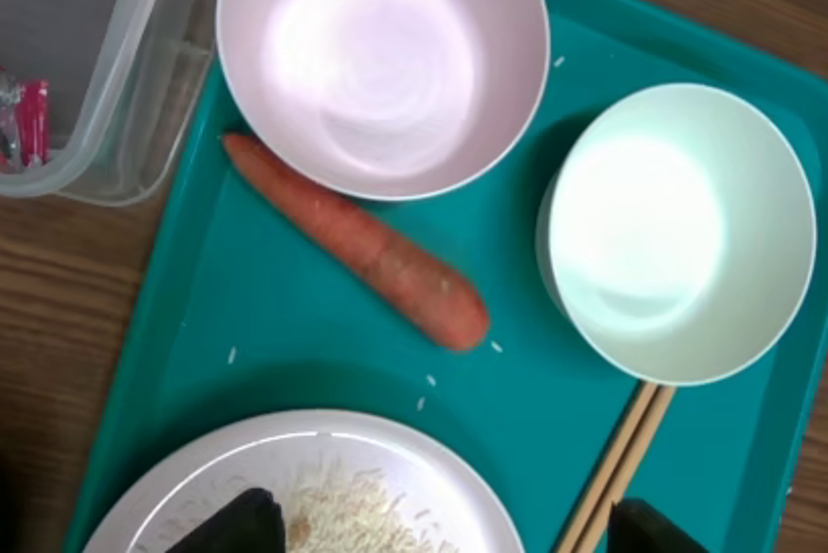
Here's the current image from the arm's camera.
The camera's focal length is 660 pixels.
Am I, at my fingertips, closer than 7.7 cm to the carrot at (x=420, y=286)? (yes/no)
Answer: No.
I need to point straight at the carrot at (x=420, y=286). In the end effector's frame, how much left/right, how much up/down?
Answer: Left 1.0 cm and down 4.0 cm.
